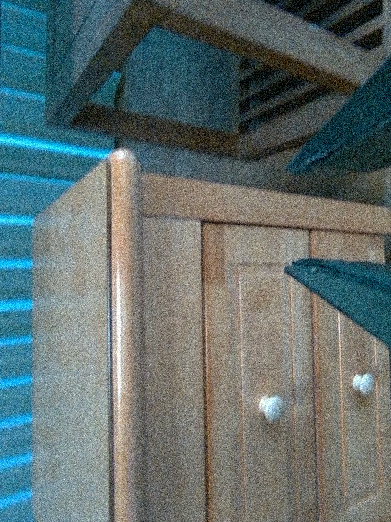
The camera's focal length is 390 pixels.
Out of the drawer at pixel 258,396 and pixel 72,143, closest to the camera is the drawer at pixel 258,396.
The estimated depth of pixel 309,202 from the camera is 0.445 m.
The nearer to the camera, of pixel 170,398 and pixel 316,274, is pixel 316,274.
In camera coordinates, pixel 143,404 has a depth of 0.321 m.
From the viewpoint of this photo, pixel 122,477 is 0.304 m away.
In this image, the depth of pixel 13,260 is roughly 1.363 m.
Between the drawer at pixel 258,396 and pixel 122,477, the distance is 0.154 m.
